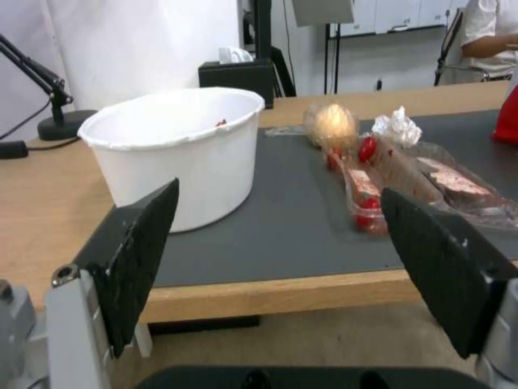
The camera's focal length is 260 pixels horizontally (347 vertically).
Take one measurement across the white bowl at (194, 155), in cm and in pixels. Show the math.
Actual size ≈ 19.1 cm
Edge pixels: (104, 179), (257, 139)
Size in the image = √((257 - 104)² + (179 - 139)²) = 158 px
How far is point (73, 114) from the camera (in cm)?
71.3
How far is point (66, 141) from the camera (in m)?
0.63
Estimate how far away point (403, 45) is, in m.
2.90
